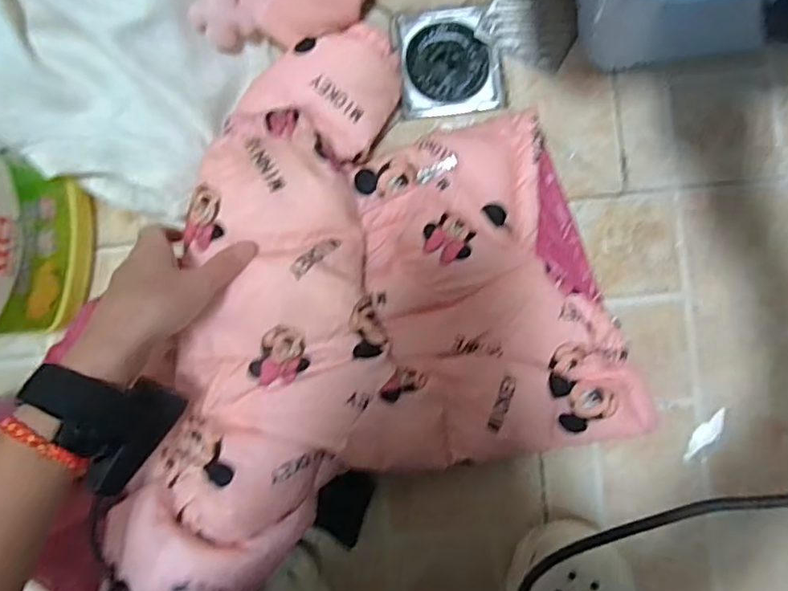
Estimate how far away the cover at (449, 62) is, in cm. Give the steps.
Opposite edges: (443, 8), (456, 118)
True span ≈ 10.8 cm
Span in pixels = √((456 − 443)² + (118 − 8)²) = 111 px
Focal length ≈ 570 px
Depth = focal length × true span ÷ span in pixels = 570 × 10.8 ÷ 111 = 55.5 cm
